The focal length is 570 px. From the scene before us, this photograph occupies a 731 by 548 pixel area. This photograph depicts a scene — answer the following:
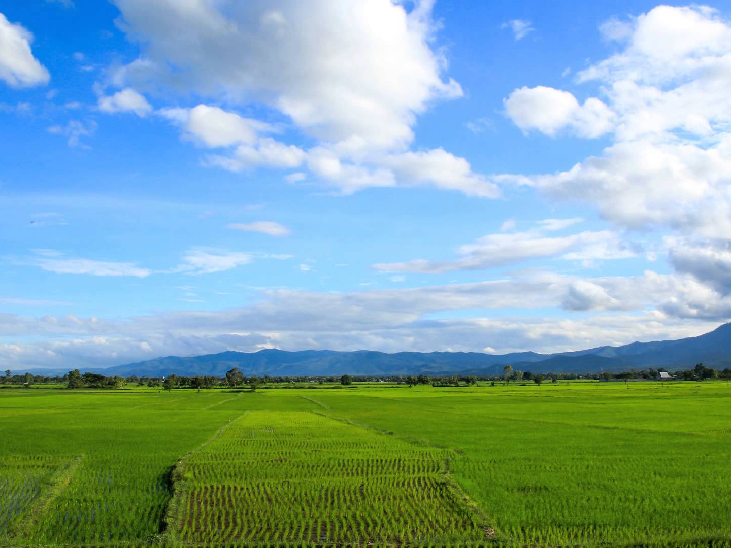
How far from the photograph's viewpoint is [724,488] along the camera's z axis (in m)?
15.1

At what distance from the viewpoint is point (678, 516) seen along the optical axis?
42.4 ft

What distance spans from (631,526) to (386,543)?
5469 mm

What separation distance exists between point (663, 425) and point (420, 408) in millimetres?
23273

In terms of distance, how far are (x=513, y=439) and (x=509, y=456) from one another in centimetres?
526

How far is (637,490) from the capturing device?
598 inches

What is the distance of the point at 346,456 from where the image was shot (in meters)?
21.8

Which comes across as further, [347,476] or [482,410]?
[482,410]

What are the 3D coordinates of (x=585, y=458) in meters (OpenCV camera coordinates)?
(7.93, 6.70, 19.99)

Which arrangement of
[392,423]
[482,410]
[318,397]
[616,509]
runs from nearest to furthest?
[616,509] → [392,423] → [482,410] → [318,397]

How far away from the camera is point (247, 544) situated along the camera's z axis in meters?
12.2

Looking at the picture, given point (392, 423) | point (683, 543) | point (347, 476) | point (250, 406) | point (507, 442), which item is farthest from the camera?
point (250, 406)

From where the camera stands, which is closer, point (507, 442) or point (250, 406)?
point (507, 442)

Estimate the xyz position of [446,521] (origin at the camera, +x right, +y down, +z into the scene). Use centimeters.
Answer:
(194, 590, 1341)

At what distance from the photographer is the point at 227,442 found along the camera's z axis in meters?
26.9

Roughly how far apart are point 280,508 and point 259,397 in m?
67.0

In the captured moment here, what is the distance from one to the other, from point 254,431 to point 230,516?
1794cm

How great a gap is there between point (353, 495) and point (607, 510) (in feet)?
21.8

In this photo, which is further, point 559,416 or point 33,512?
point 559,416

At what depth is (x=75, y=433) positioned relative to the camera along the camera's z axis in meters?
32.1

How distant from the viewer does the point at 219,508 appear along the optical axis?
1501cm

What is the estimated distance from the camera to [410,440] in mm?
26403

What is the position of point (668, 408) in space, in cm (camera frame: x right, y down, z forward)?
(2454, 1092, 4438)
